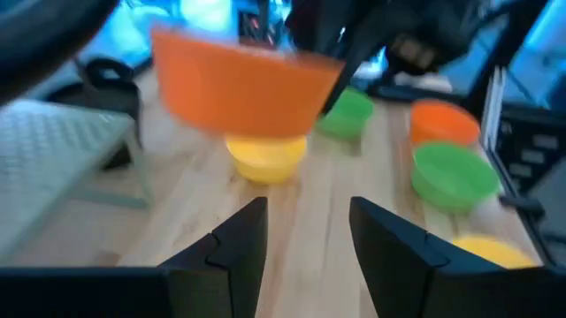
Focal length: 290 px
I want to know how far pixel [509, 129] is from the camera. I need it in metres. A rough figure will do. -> Looks like 0.62 metres.
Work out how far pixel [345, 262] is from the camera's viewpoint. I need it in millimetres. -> Roughly 339 millimetres.
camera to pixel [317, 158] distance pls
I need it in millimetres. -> 480 millimetres.
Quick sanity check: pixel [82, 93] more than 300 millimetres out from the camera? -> yes
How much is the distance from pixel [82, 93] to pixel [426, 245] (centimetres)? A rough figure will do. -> Roughly 48 centimetres.
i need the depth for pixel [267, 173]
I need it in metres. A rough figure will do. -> Depth: 0.40 metres.
